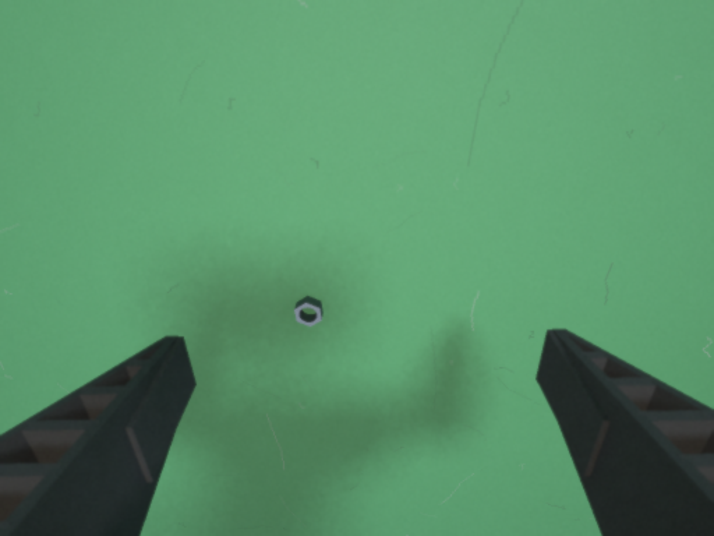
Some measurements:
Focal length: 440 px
Query: what depth is the spot at (392,71) at
I need it in centimetres. Return JSON.
Result: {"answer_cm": 12.5}
Query: Please report the distance between the lens and the nut @ (308,317). I need it in centimetres. Return JSON.
Result: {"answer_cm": 16.8}
Query: Which is further off, the spot at (407,228) or the spot at (375,360)? Return JSON.
Result: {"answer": "spot at (375,360)"}
Query: the spot at (428,3) vs the spot at (254,243), which is further away
Return JSON.
Result: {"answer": "spot at (254,243)"}
Query: Which one is more in the foreground, the spot at (190,324) or the spot at (572,76)? Return JSON.
Result: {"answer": "spot at (572,76)"}
